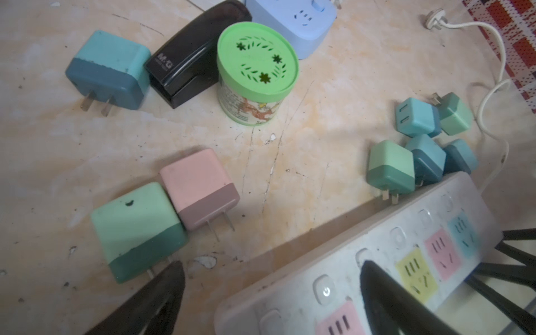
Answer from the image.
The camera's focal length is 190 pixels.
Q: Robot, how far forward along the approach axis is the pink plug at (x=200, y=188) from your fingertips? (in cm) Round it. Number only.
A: 5
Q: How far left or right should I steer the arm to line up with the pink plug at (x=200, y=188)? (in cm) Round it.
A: left: 5
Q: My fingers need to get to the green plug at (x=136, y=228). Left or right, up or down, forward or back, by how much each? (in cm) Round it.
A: left: 8, up: 0, forward: 3
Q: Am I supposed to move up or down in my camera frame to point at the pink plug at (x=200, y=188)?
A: up
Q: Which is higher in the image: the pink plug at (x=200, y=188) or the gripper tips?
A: the pink plug at (x=200, y=188)
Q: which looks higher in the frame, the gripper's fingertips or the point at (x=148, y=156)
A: the point at (x=148, y=156)
